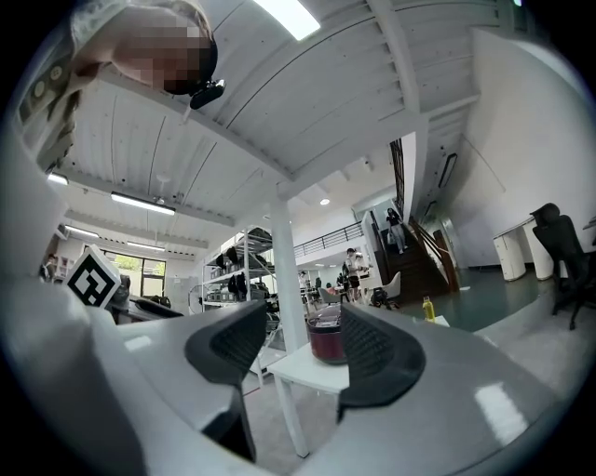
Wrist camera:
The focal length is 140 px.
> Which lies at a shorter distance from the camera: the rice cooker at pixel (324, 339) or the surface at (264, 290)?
rice cooker at pixel (324, 339)
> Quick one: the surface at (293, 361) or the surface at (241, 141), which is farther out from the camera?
surface at (241, 141)
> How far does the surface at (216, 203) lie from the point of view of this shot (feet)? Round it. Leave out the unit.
8
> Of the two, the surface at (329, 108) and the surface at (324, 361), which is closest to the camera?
surface at (324, 361)
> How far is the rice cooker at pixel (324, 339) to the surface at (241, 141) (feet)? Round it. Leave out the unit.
7
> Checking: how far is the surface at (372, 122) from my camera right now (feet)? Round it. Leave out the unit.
5
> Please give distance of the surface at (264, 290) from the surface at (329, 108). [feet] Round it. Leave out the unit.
8
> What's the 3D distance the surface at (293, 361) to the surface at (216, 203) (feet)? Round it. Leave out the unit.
9
